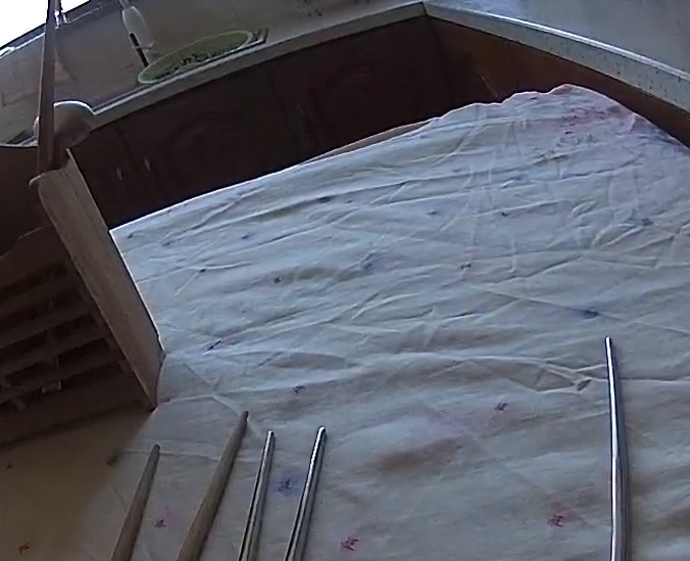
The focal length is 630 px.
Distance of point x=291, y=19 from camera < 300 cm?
yes
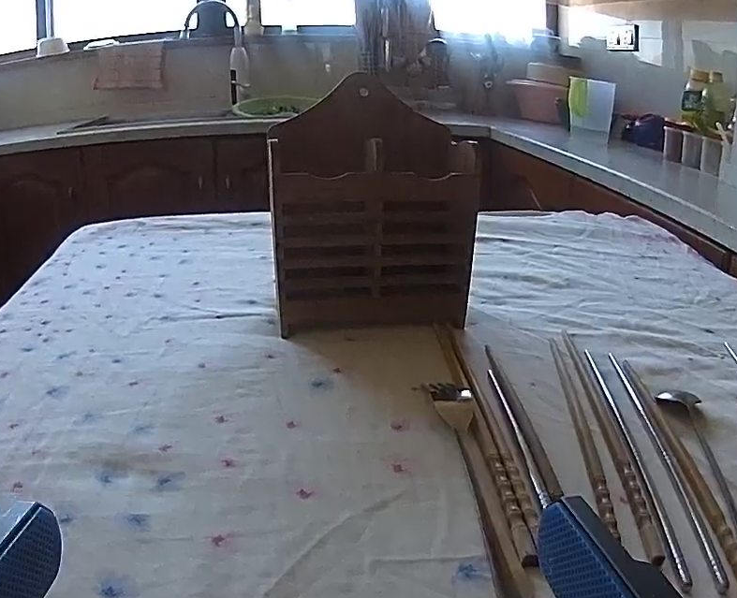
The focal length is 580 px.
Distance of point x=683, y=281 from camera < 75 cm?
yes
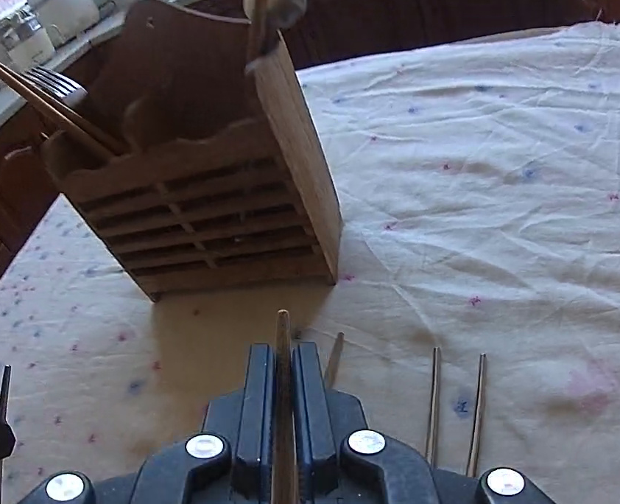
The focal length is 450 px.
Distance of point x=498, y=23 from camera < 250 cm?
yes
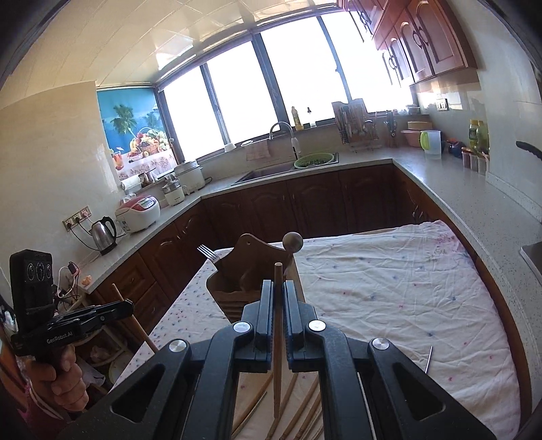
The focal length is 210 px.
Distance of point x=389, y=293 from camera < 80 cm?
yes
